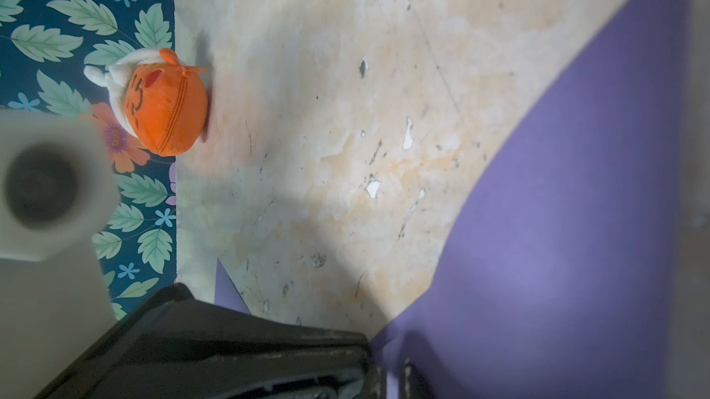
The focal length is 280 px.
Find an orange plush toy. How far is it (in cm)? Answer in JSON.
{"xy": [157, 89], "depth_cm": 23.7}
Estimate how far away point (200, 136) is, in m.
0.276
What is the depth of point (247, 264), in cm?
19.2
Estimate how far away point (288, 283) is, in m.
0.150
